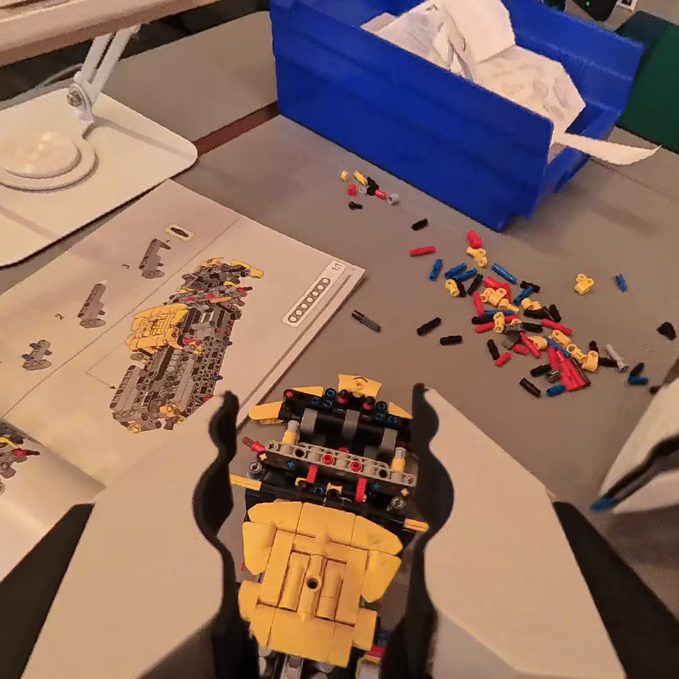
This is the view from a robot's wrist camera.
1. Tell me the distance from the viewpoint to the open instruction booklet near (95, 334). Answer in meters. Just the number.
0.338
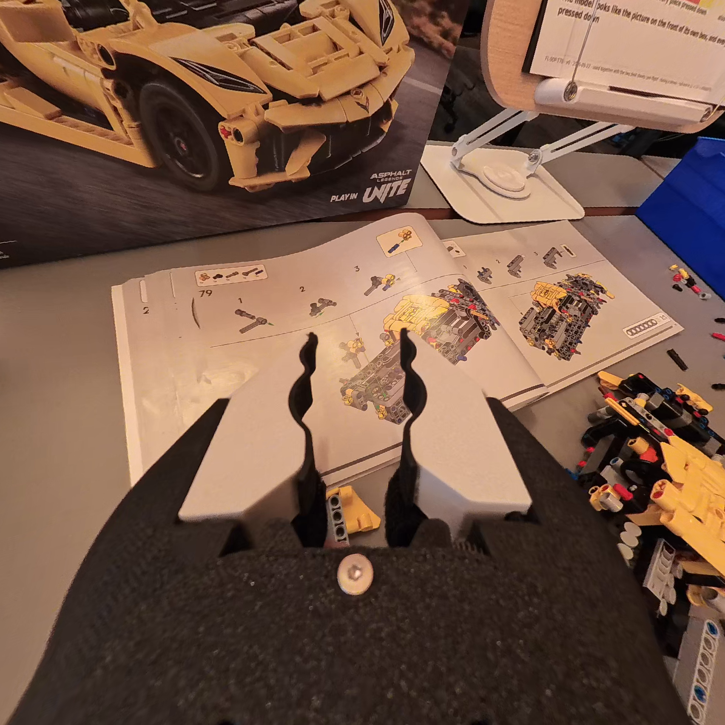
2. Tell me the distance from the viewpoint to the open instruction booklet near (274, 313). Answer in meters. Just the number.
0.240
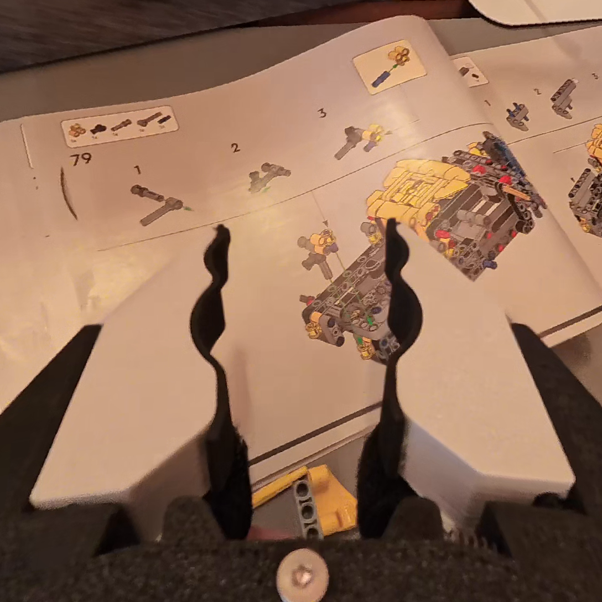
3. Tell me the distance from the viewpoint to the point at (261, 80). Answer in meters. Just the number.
0.238
